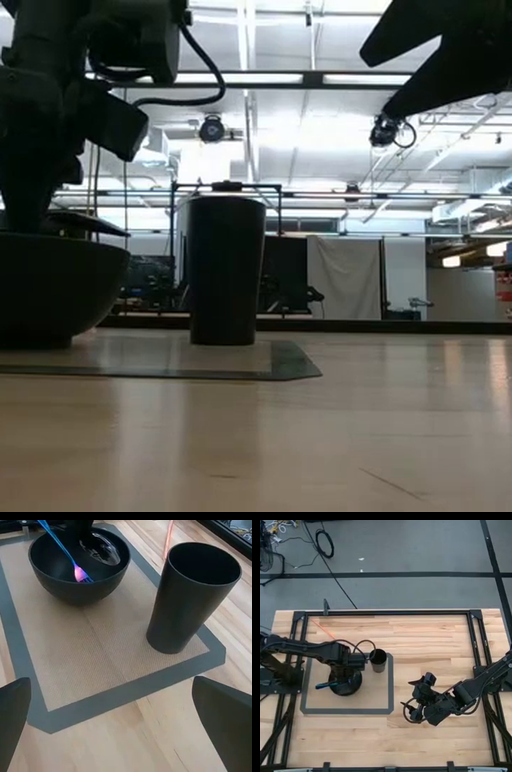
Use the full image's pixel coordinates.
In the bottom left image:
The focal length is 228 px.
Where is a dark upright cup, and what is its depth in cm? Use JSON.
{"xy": [192, 598], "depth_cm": 23.3}
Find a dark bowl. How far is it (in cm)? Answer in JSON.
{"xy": [53, 586], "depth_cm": 30.7}
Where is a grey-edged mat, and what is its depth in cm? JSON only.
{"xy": [10, 625], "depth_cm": 34.3}
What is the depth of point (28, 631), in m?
0.337
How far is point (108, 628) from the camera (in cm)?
34.8
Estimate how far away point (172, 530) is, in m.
0.532
